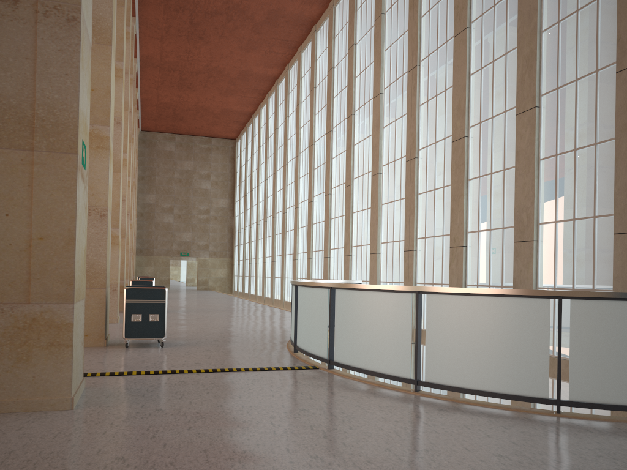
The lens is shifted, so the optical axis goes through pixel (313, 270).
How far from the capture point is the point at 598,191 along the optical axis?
40.4 feet

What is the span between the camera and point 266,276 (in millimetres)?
45635

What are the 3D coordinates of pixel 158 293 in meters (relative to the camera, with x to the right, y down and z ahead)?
(-3.92, 0.58, 13.72)

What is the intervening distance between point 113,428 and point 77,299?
2.17 meters

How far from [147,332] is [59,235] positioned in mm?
6592

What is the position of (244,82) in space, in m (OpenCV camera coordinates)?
(-5.55, -15.12, 43.65)

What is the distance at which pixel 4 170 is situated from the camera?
285 inches

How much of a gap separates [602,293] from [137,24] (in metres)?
33.7

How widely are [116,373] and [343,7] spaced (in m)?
25.2

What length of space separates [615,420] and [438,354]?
8.48ft

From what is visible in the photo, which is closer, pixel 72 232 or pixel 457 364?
pixel 72 232

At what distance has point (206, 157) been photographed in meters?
61.3

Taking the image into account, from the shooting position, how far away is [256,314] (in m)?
26.0

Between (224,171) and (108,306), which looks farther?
(224,171)

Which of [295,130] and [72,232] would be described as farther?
[295,130]

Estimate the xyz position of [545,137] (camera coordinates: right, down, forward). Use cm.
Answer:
(600, -344, 1399)

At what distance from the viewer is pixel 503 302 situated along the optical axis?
319 inches

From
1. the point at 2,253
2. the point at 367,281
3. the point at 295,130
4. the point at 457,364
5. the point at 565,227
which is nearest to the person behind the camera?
the point at 2,253

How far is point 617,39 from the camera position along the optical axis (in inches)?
462

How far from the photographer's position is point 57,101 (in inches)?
292

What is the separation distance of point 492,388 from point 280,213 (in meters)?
34.0

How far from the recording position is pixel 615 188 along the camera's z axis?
11695mm

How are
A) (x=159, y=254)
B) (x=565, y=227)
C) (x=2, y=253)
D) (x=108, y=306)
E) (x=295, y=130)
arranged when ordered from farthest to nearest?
(x=159, y=254) > (x=295, y=130) > (x=108, y=306) > (x=565, y=227) > (x=2, y=253)
